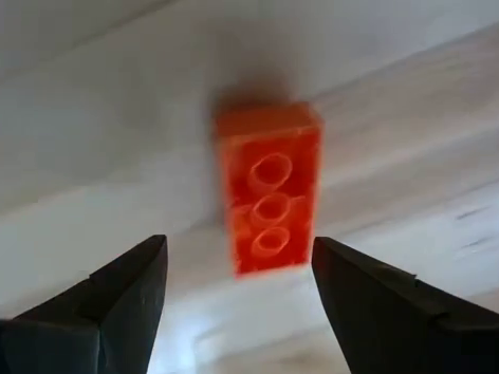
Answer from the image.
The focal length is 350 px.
<question>What's the distance from my viewpoint to the orange two-by-four brick at (x=269, y=135)? Answer in a sentence.</question>
<answer>The estimated depth of the orange two-by-four brick at (x=269, y=135) from the camera is 10.2 centimeters.</answer>
<question>Could you tell me the width of the orange two-by-four brick at (x=269, y=135)? Answer in a sentence.</question>
<answer>The width of the orange two-by-four brick at (x=269, y=135) is 3.1 centimeters.</answer>
<question>How long is it, the orange two-by-four brick at (x=269, y=135)? Answer in a sentence.</question>
<answer>The length of the orange two-by-four brick at (x=269, y=135) is about 6.2 centimeters.</answer>
